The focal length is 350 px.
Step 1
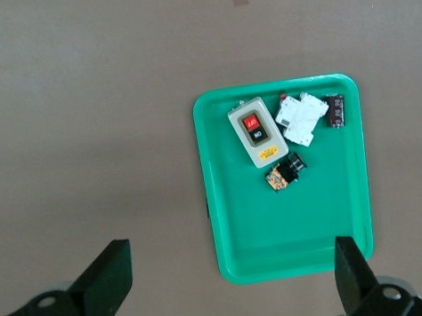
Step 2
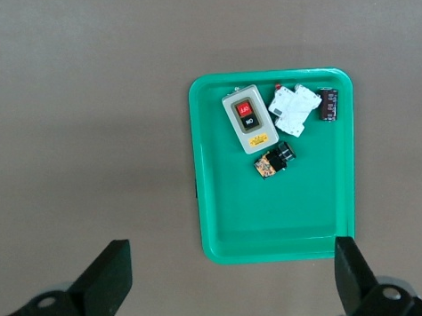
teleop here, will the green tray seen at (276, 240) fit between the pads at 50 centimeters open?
yes
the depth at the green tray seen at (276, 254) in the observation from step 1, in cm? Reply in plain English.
The estimated depth of the green tray seen at (276, 254) in the observation from step 1 from the camera is 60.3 centimeters.
